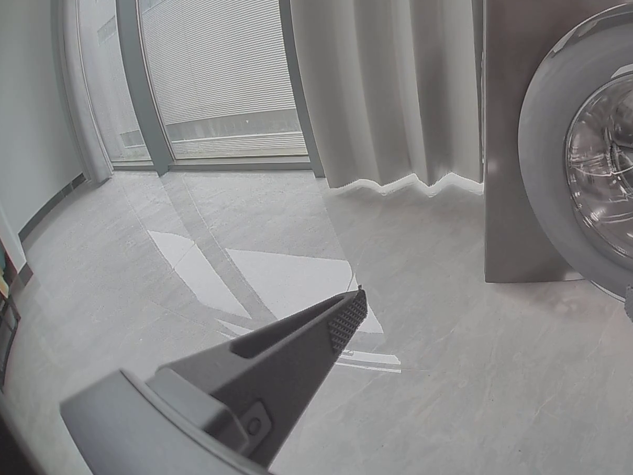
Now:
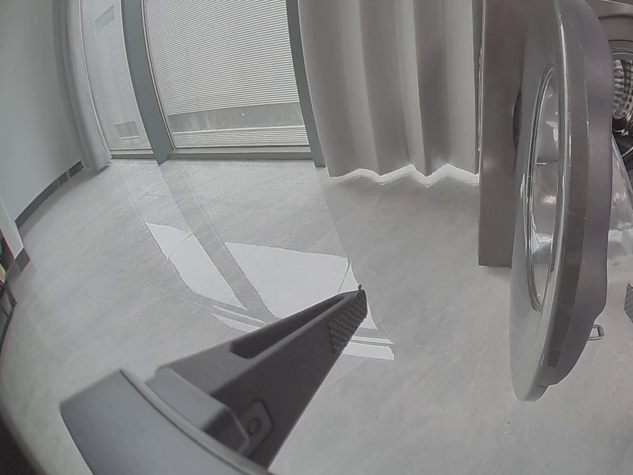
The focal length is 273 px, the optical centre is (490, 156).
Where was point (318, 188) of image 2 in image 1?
[319, 199]
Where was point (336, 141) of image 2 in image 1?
[335, 151]
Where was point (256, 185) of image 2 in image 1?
[256, 197]
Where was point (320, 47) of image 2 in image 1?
[315, 55]
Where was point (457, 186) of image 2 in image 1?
[462, 195]
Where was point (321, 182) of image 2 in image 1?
[321, 193]
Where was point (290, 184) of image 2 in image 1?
[291, 196]
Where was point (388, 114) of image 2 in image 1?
[388, 122]
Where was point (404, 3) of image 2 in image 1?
[401, 6]
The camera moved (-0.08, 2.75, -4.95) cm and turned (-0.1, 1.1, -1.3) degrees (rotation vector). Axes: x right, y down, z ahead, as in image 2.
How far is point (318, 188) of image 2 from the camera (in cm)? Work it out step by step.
In image 1: (319, 199)
Lens distortion: too large to triangulate
Estimated depth: about 112.1 cm
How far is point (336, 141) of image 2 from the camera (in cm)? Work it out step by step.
In image 1: (335, 151)
Lens distortion: too large to triangulate
Estimated depth: about 111.4 cm
